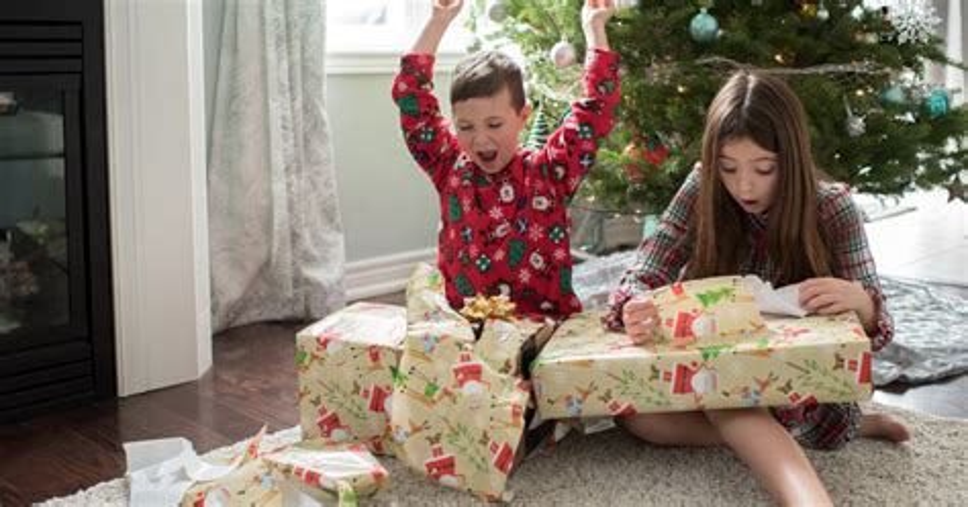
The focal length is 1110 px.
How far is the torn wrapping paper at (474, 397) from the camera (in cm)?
165.6
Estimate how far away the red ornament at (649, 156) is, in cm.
261.3
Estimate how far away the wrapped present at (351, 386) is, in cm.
180.8
